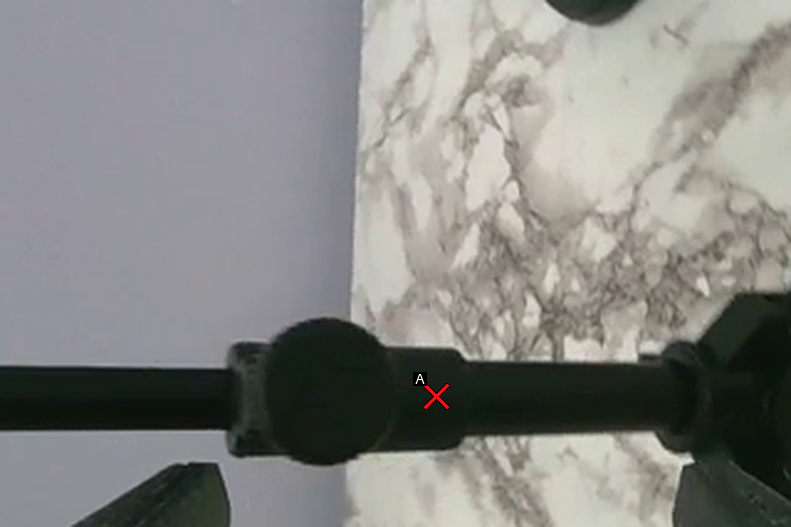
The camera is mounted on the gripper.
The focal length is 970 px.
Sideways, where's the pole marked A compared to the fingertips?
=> left 3 mm
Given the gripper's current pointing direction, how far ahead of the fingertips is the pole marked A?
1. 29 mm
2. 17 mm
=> 2. 17 mm
